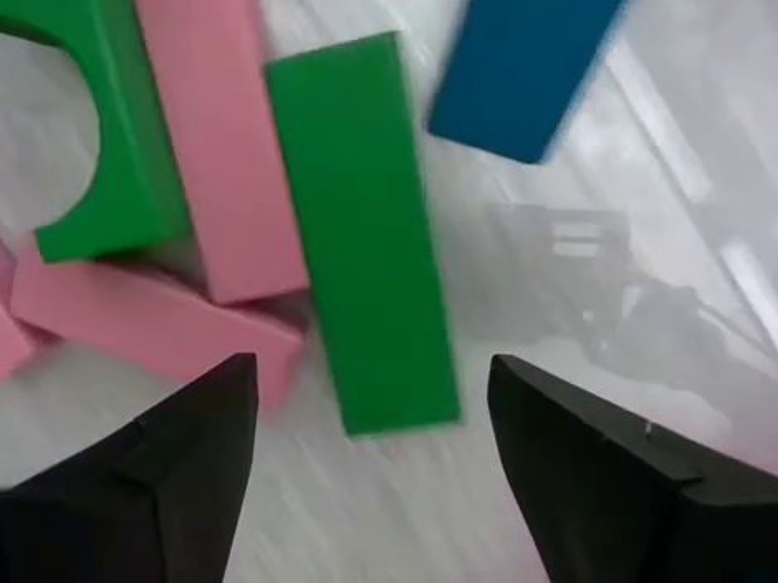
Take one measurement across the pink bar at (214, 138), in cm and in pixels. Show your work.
True size ≈ 2.3 cm
Edge pixels: (174, 147), (273, 127)
Size in the image = √((273 − 174)² + (147 − 127)²) = 101 px
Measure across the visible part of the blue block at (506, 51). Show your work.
True size ≈ 2.9 cm
Edge pixels: (460, 34), (582, 79)
Size in the image = √((582 − 460)² + (79 − 34)²) = 130 px
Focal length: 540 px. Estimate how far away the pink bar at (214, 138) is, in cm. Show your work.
Depth = focal length × true size ÷ size in the image = 540 × 2.3 ÷ 101 = 12.3 cm
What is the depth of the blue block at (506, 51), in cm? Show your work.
Depth = focal length × true size ÷ size in the image = 540 × 2.9 ÷ 130 = 12.0 cm
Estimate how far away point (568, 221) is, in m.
0.13
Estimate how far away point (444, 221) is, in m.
0.13
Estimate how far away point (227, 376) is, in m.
0.09
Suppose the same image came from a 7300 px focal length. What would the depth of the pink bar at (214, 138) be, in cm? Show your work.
Depth = focal length × true size ÷ size in the image = 7300 × 2.3 ÷ 101 = 166.2 cm
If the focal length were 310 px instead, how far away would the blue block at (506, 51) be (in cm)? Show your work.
Depth = focal length × true size ÷ size in the image = 310 × 2.9 ÷ 130 = 6.9 cm
